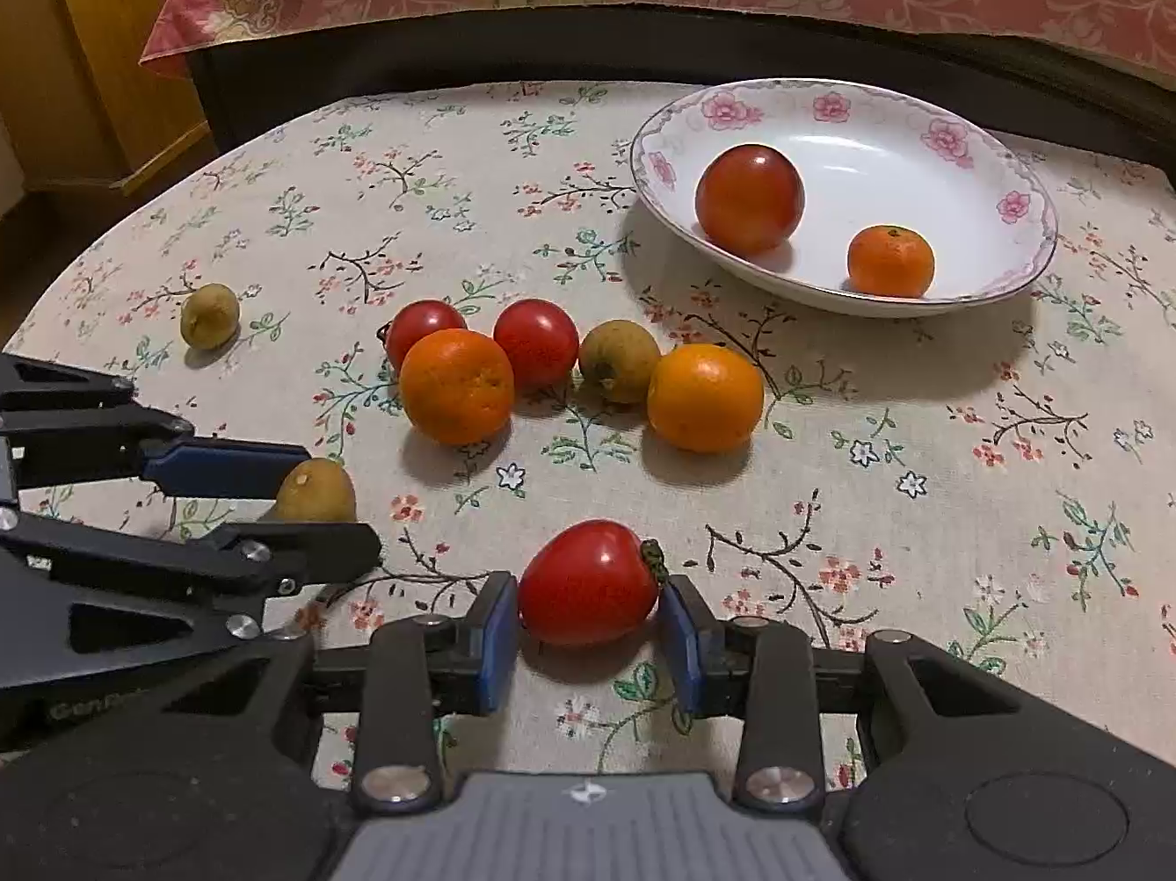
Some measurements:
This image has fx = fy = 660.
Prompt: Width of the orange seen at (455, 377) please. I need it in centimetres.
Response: 3.6

